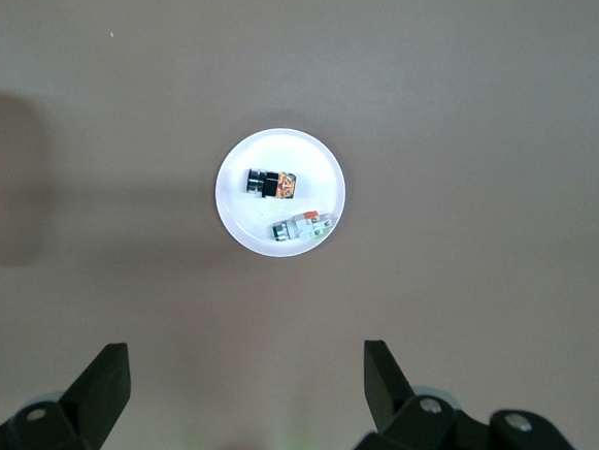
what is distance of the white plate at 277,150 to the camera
22.4 inches or so.

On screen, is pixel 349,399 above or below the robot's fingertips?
Pixel 349,399 appears below the robot's fingertips in the photo.

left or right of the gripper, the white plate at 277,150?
Looks like right.

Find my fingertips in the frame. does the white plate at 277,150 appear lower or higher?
The white plate at 277,150 is higher in the frame.

